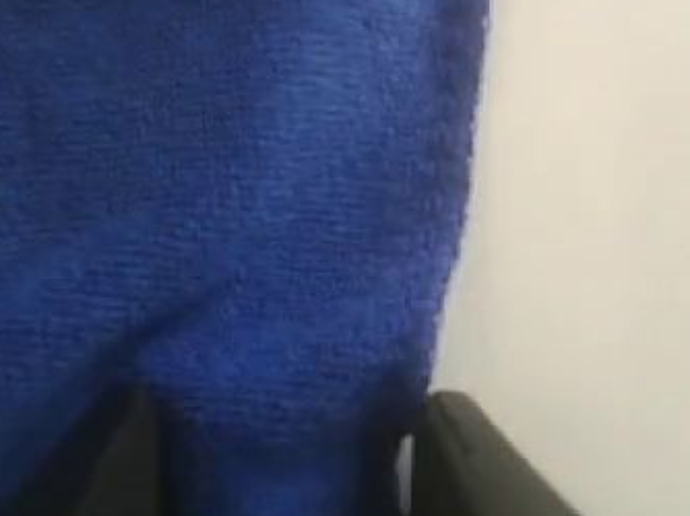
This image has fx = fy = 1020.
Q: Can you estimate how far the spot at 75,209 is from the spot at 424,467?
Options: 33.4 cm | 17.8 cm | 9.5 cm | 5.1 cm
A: 5.1 cm
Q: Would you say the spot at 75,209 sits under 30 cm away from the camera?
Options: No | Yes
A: Yes
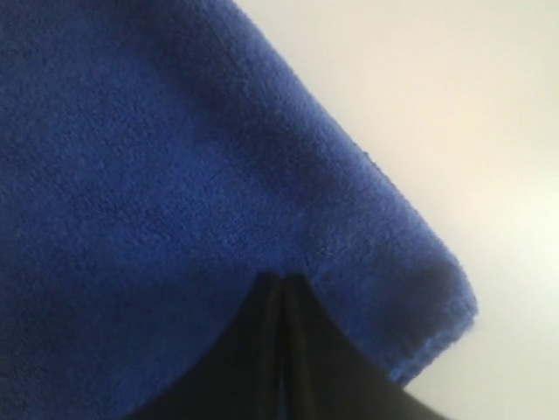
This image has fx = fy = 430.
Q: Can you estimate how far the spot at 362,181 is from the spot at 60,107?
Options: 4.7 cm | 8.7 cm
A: 8.7 cm
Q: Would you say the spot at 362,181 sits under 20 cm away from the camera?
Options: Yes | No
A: Yes
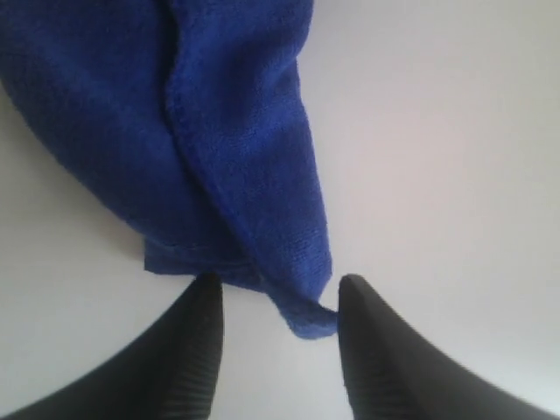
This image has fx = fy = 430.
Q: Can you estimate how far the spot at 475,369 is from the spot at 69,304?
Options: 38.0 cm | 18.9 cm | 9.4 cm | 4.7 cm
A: 18.9 cm
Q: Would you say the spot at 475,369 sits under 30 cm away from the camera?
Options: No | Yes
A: Yes
